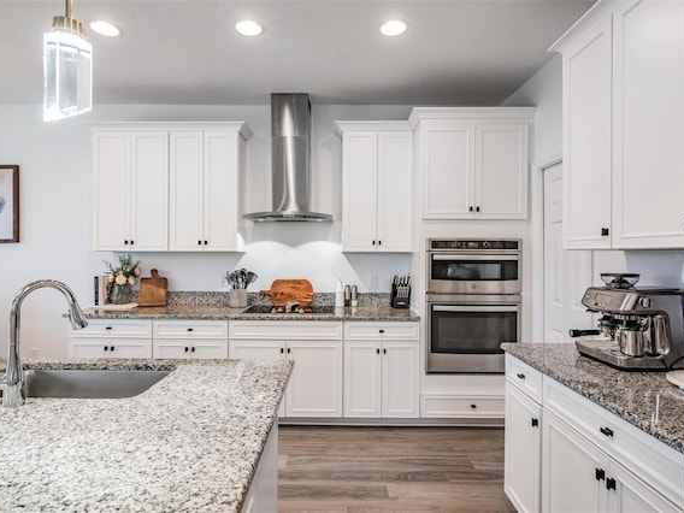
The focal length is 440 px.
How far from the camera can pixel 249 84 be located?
3525 mm

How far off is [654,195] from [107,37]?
3.06 metres

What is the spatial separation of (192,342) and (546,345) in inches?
97.3

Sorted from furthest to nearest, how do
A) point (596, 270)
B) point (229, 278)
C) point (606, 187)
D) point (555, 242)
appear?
point (229, 278) → point (555, 242) → point (596, 270) → point (606, 187)

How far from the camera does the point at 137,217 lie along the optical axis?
367 cm

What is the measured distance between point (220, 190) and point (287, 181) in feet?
1.84

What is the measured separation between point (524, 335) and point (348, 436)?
1.53 m

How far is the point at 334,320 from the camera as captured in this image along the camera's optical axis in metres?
3.41

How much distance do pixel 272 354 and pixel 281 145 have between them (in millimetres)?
1742

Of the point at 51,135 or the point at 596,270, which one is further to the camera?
the point at 51,135

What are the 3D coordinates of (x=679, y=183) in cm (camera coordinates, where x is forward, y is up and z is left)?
(157, 25, -118)

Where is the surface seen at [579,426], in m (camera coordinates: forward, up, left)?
(1.65, -0.63, -0.88)

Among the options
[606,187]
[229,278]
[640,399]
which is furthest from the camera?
[229,278]

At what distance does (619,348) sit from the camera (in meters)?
1.88

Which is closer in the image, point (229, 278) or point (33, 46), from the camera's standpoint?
point (33, 46)

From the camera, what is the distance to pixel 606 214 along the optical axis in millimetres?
1987

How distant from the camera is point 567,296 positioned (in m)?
3.01

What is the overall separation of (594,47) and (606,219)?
0.80 meters

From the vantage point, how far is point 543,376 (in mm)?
1939

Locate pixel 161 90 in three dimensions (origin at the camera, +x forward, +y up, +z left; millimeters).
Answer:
(3656, 1385, 1507)

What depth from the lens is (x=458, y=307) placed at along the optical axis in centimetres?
340

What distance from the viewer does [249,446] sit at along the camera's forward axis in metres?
1.03
